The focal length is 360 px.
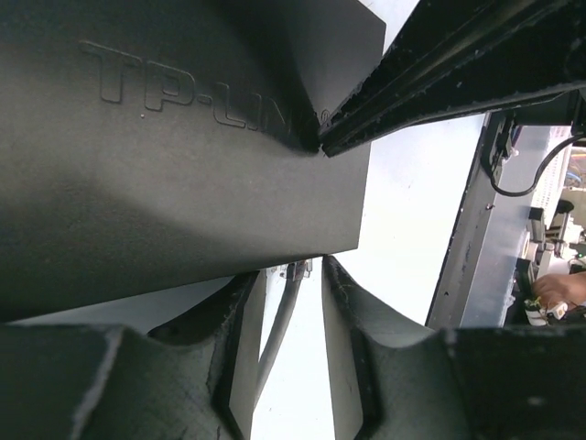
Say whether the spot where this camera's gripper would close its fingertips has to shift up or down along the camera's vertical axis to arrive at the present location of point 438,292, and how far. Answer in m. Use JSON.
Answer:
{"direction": "down", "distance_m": 0.053}

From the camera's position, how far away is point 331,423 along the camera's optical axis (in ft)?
0.740

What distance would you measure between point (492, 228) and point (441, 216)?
0.214 metres

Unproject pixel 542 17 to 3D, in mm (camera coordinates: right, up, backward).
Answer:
(46, 38, -66)

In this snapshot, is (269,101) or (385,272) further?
(385,272)

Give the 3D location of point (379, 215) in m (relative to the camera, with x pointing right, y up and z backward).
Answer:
(0.053, 0.005, -0.229)

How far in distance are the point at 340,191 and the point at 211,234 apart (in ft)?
0.204

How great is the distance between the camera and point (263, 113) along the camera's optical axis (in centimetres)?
10.7

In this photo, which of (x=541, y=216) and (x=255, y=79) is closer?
(x=255, y=79)

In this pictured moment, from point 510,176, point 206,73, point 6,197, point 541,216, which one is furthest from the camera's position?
point 541,216

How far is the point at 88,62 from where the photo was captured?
0.231 feet

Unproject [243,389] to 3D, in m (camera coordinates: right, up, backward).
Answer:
(-0.014, -0.044, -0.094)

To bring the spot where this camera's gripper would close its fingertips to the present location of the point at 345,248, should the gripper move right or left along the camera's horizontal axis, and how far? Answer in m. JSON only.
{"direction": "right", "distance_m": 0.023}

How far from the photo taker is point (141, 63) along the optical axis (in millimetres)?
78

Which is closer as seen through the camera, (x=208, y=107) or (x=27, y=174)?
(x=27, y=174)

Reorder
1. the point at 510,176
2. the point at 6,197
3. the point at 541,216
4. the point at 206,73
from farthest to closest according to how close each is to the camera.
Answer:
the point at 541,216 > the point at 510,176 > the point at 206,73 > the point at 6,197

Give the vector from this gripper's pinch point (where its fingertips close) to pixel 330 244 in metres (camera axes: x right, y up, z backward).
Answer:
(0.016, 0.009, 0.003)

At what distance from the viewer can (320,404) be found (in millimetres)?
212

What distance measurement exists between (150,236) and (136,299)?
0.034m

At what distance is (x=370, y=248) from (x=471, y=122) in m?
0.207

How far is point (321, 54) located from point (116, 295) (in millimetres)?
98

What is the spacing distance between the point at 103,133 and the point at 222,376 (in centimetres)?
5.6

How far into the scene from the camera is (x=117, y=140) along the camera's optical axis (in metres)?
0.077

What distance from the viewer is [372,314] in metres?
0.086

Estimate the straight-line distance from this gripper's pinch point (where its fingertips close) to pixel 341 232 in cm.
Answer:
2.5

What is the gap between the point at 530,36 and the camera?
0.224 ft

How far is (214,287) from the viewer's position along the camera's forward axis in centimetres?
13.1
